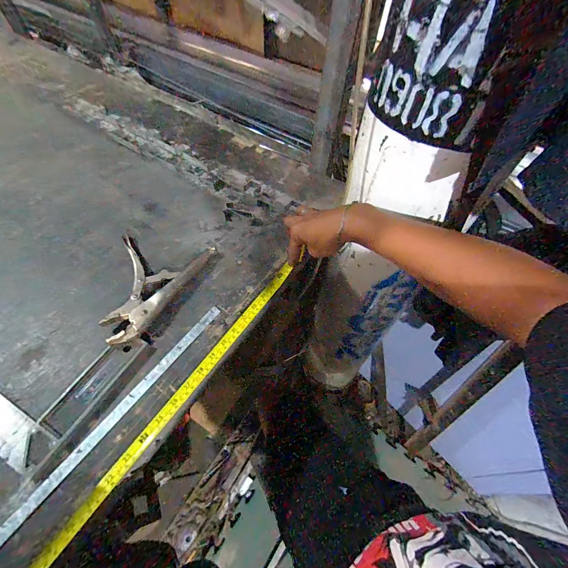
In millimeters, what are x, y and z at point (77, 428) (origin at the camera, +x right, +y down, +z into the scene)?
(-257, 180, 344)

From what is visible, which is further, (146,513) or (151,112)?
(146,513)

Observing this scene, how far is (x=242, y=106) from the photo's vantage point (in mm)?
1109

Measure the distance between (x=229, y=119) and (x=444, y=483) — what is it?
1570 mm

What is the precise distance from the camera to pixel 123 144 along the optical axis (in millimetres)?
654

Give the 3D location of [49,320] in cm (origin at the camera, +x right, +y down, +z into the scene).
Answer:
(-36.2, 5.6, 42.6)

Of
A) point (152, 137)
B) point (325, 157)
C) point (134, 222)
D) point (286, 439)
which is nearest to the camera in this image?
point (134, 222)

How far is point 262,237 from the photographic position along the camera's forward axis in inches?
21.09

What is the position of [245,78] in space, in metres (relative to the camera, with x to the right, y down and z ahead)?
(-0.164, -0.874, 1.173)

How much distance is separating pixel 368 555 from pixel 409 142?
1.630 feet

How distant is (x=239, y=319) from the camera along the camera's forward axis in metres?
0.443

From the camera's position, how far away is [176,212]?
1.869 ft

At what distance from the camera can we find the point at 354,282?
2.911ft

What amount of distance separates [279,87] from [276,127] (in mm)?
191

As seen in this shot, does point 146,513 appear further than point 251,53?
No

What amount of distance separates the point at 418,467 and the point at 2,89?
174.1cm

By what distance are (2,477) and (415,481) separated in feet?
3.739

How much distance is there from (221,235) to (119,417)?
33.6cm

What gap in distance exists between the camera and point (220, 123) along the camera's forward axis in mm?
1053

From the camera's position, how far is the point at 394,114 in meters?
0.321

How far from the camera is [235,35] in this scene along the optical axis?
120.5 cm

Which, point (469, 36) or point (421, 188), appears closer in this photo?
point (469, 36)

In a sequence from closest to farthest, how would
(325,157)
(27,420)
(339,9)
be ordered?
(27,420)
(339,9)
(325,157)
